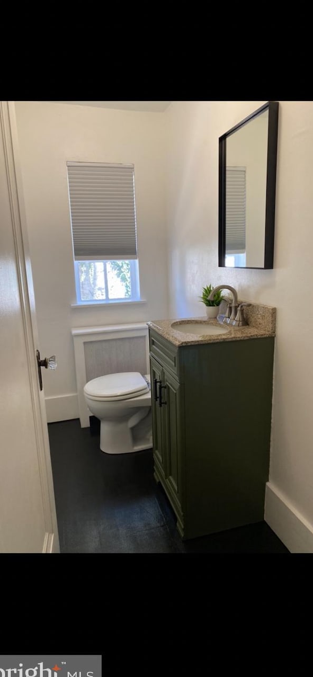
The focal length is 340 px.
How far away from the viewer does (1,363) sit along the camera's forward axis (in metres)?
0.75

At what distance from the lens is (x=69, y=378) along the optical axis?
2.84m

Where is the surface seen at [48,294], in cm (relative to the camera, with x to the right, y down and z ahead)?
(-86, -35, 268)

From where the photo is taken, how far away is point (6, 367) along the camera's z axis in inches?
31.2

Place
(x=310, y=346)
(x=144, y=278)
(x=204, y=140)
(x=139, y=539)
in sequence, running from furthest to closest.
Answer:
(x=144, y=278) → (x=204, y=140) → (x=139, y=539) → (x=310, y=346)

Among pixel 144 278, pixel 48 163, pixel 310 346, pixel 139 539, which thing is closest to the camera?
pixel 310 346

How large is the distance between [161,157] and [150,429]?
7.14 ft

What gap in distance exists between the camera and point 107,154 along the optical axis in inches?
103

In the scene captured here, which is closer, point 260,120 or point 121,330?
point 260,120

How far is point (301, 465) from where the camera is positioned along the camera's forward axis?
1.44 m

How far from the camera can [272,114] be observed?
135 centimetres

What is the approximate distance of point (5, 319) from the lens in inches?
32.1

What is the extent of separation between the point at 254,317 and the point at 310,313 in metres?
0.37

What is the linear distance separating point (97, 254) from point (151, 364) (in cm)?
126

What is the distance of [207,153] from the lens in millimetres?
2013

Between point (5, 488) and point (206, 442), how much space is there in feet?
3.32

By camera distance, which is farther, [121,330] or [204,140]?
[121,330]

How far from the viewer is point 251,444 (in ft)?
5.32

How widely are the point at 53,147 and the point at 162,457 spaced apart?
90.6 inches

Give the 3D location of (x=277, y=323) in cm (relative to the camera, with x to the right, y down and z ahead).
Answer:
(53, -7, 151)

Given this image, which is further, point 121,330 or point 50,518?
point 121,330

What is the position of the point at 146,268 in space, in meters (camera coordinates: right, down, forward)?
(-0.08, -0.61, 2.93)

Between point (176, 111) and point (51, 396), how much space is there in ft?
7.87
